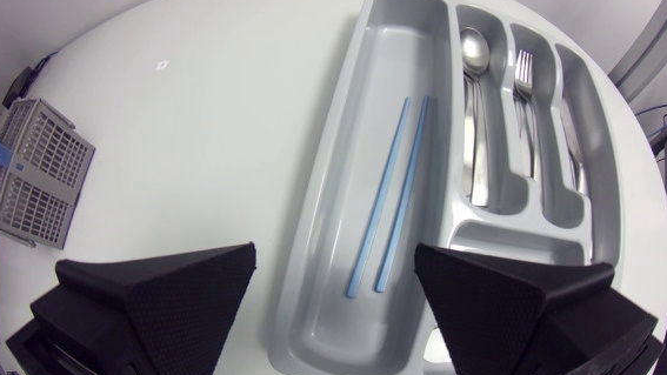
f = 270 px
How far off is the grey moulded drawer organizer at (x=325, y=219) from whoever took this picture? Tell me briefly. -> Looks like 176 mm.
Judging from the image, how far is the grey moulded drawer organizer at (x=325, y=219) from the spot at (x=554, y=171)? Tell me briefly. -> My estimate is 213 mm.
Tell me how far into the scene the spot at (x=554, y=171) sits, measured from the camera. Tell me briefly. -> The spot at (x=554, y=171) sits about 185 mm away.
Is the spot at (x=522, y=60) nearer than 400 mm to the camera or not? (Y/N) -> Y
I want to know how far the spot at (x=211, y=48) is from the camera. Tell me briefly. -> The camera is 279 mm from the spot at (x=211, y=48).
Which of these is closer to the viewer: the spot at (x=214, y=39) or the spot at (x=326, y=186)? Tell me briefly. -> The spot at (x=326, y=186), it seems.
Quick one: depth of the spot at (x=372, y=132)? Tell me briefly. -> 220 mm.
